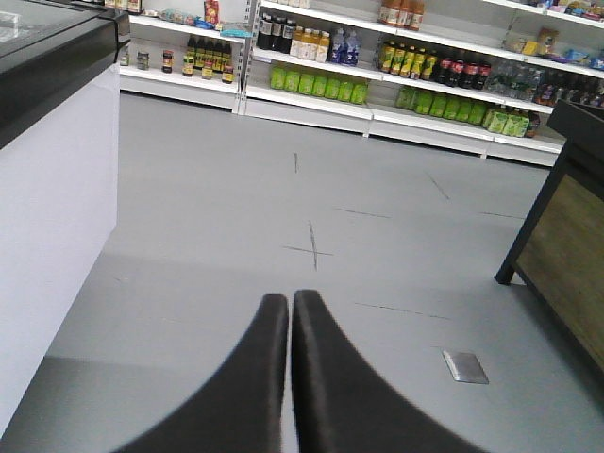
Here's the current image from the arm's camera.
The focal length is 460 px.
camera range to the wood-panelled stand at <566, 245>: 162 centimeters
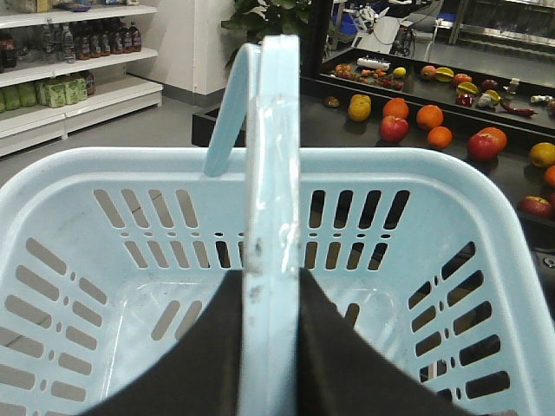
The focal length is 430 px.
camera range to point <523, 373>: 19 centimeters
